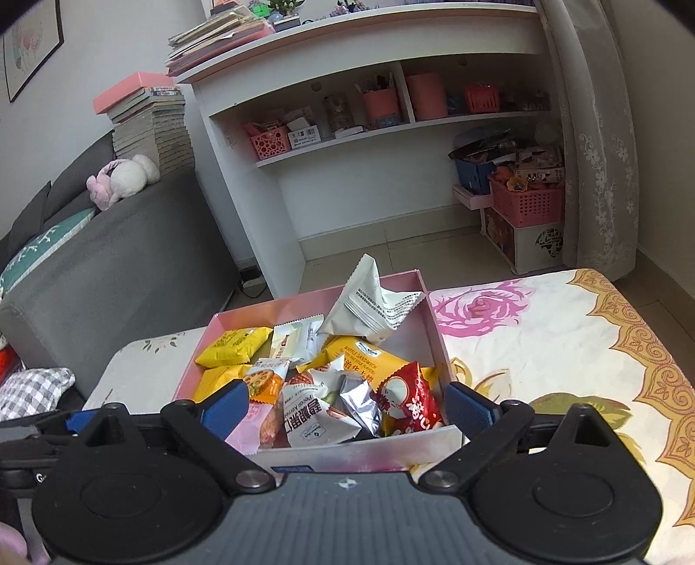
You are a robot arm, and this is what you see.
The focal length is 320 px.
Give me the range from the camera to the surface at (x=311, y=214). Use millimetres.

approximately 1185 millimetres

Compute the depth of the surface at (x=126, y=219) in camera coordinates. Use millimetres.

approximately 633 millimetres

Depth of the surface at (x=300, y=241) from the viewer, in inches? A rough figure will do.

approximately 49 inches

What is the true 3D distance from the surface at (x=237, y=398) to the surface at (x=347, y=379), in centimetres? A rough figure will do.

approximately 12 centimetres

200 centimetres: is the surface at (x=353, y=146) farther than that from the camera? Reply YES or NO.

NO

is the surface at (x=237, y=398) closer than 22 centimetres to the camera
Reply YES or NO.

YES

